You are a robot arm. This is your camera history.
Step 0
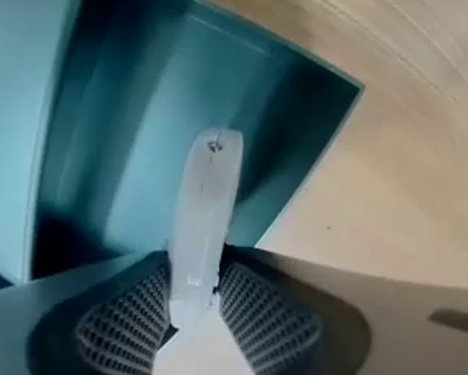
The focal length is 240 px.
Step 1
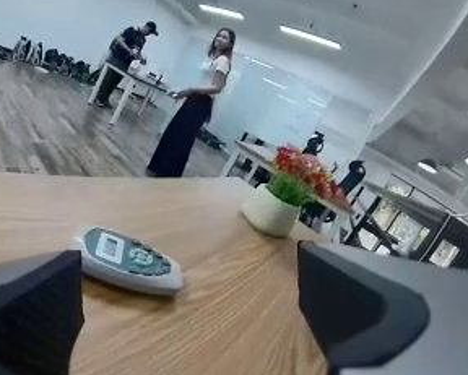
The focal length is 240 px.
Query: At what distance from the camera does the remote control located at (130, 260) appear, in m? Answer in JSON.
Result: {"result_m": 0.224}
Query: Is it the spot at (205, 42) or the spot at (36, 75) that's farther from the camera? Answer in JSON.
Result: {"result": "spot at (205, 42)"}
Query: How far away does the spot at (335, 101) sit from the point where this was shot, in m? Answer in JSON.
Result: {"result_m": 5.006}
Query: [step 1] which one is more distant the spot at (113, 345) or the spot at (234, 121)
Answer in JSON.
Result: {"result": "spot at (234, 121)"}
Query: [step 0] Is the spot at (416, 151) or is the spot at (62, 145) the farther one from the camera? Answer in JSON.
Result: {"result": "spot at (416, 151)"}
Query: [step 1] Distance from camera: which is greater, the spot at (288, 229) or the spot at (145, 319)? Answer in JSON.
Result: {"result": "spot at (288, 229)"}
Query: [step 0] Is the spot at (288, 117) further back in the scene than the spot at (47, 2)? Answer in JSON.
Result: {"result": true}
